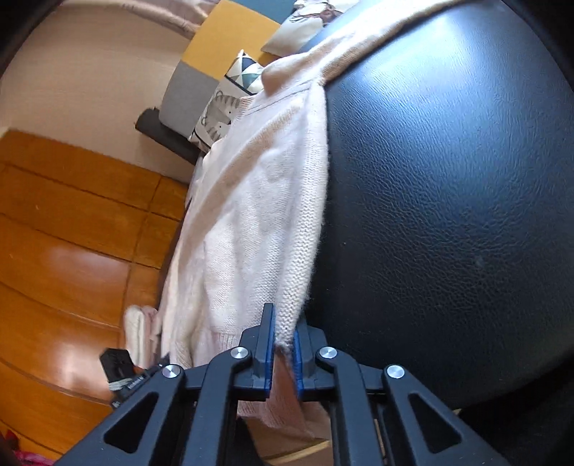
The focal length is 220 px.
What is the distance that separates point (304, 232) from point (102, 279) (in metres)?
1.221

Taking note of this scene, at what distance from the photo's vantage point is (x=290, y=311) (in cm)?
10.9

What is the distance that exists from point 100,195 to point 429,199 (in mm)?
1590

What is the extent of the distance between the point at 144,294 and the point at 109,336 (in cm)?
31.6

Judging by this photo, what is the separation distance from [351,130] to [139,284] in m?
1.231

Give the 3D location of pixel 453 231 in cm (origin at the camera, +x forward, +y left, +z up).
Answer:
(7.2, -7.2, 0.7)

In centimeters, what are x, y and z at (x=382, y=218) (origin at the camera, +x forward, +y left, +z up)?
(10.6, -5.2, 1.5)

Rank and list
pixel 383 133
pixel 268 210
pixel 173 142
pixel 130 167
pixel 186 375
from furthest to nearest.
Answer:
pixel 130 167 > pixel 173 142 > pixel 268 210 > pixel 383 133 > pixel 186 375

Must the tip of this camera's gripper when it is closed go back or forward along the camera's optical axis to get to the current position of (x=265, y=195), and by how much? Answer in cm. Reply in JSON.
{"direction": "forward", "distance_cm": 6.6}

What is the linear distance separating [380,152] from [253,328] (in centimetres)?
12.3

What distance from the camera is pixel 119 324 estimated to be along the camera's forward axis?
0.824m

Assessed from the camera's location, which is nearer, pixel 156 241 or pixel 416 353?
pixel 416 353

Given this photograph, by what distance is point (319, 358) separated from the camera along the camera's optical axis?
7.6 cm

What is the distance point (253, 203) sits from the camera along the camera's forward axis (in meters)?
0.206

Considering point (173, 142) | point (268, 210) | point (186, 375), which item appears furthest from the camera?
point (173, 142)

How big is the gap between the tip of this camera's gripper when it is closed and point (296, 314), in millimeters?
22

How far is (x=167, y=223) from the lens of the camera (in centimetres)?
130.5

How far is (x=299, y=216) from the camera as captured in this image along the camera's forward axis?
0.133m

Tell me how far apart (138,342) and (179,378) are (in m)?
0.871

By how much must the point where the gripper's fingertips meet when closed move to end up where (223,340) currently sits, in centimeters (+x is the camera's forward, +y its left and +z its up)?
(4.4, 5.3, -4.4)

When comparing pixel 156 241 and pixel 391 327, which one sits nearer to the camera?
pixel 391 327

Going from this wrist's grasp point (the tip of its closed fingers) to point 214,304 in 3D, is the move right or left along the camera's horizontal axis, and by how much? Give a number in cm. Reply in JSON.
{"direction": "left", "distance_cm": 6.7}

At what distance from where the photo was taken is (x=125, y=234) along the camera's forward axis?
1.061 meters

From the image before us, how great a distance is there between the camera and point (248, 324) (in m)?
0.148

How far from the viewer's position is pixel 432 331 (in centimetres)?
7.0

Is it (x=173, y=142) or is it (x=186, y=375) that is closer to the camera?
(x=186, y=375)

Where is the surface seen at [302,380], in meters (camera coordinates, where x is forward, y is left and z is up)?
(0.070, -0.007, -0.048)
